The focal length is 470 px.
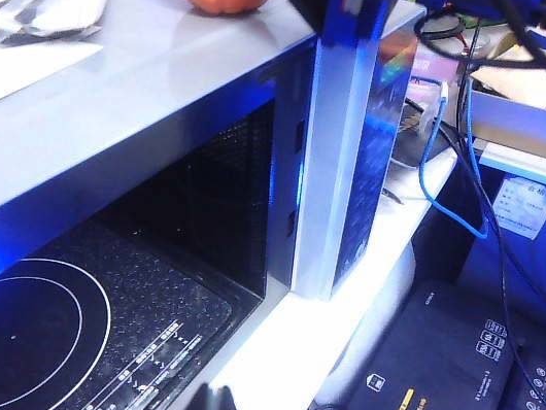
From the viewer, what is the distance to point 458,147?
0.662m

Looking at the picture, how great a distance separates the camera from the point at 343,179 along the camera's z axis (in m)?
0.328

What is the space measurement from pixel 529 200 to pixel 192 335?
1.757ft

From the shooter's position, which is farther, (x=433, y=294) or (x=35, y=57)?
(x=433, y=294)

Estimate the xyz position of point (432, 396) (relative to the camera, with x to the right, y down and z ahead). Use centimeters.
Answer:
(21.7, 26.1, 64.8)

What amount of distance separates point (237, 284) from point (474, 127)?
47.0 centimetres

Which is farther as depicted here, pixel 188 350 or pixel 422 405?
pixel 422 405

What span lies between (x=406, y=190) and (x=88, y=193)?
0.489m

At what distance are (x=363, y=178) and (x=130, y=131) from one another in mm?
215

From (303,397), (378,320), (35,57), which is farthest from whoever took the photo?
(378,320)

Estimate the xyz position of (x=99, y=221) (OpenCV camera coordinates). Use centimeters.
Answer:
(-16.4, 1.6, 43.9)

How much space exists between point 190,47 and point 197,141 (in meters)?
0.056

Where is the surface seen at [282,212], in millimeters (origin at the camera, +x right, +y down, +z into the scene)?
(7, 6, 342)

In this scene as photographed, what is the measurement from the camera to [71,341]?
34.4 centimetres

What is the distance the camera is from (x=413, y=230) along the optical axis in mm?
550

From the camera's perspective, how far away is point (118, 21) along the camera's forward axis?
25.6 centimetres

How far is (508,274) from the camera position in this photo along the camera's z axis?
740mm

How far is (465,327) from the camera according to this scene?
2.425 ft

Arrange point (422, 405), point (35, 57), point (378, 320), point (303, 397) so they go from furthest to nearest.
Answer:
point (378, 320)
point (422, 405)
point (303, 397)
point (35, 57)

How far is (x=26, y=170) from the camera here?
0.150 metres

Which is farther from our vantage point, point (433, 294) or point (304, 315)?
point (433, 294)

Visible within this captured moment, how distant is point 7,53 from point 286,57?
5.26 inches

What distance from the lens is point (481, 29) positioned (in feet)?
2.744
